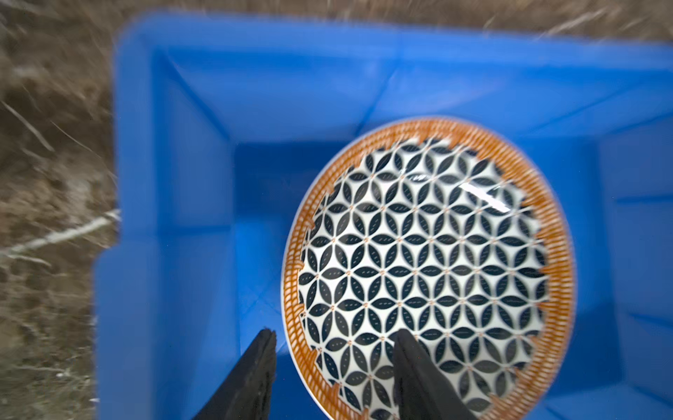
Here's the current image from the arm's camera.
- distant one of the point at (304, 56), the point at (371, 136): The point at (371, 136)
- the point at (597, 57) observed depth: 11.2cm
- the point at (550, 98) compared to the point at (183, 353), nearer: The point at (183, 353)
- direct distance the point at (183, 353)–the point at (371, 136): 14.2cm
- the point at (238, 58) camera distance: 9.4cm
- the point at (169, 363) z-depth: 9.1cm
